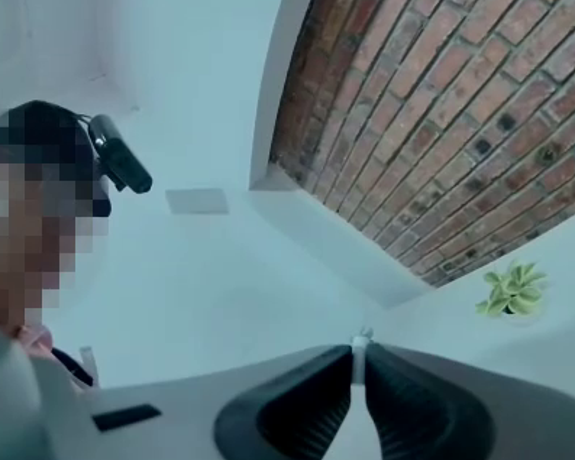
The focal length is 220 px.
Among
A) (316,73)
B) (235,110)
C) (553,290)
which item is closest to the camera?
(553,290)

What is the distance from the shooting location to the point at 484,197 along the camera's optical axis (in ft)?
1.28

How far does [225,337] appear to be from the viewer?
2.268ft

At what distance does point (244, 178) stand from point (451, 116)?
0.66 meters

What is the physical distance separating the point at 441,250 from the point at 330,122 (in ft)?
1.73

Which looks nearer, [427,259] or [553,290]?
[553,290]

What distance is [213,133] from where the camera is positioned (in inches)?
29.28

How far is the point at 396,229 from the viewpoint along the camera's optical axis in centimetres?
65.4

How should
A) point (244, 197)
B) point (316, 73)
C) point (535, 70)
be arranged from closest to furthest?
point (535, 70) < point (316, 73) < point (244, 197)

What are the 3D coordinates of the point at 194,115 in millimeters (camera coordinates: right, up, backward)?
(-344, 397, -750)

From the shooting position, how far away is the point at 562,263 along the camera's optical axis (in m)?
0.14

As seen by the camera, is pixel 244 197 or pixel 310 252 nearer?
pixel 310 252

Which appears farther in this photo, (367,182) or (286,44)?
(367,182)

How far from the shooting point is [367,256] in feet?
2.45

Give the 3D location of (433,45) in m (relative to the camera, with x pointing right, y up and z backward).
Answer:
(0.263, 0.389, -0.301)

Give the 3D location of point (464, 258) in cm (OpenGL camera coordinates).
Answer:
(53.4, -8.8, -52.3)

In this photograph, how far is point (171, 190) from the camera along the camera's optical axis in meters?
0.79

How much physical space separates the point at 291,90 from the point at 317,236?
18.90 inches

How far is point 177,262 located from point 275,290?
0.37 m

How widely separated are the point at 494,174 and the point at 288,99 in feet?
2.03

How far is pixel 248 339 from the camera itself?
69.9cm

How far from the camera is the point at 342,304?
786 millimetres

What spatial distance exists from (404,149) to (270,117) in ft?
1.31
